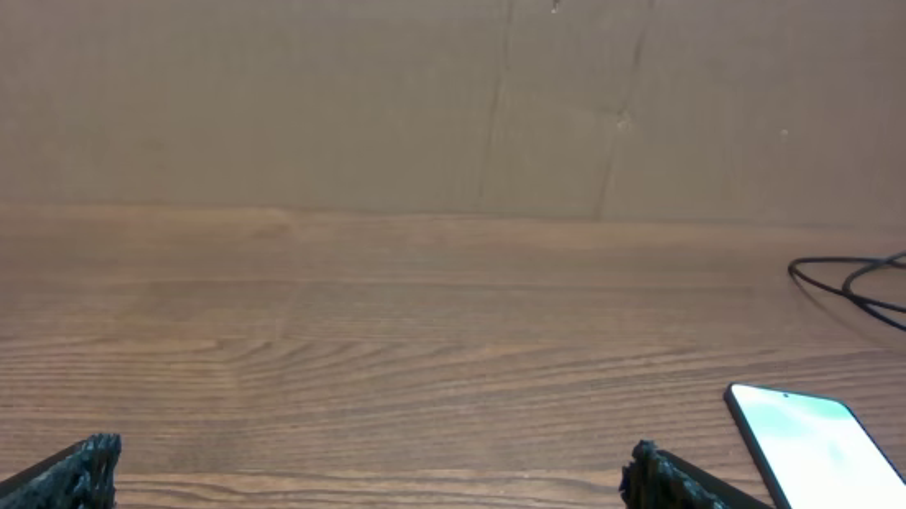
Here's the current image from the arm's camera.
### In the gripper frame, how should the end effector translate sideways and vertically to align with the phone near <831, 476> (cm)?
right by 25.9 cm, down by 16.2 cm

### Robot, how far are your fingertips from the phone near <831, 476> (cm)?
~34.2 cm

